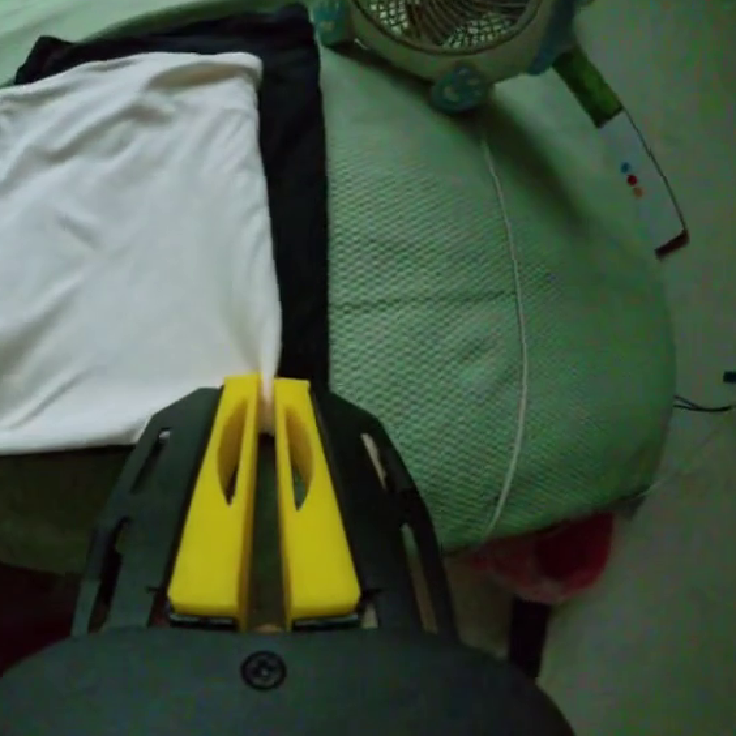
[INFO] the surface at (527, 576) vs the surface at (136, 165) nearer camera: The surface at (136, 165)
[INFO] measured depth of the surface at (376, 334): 27.2cm
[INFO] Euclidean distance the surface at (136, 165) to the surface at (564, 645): 117.9cm
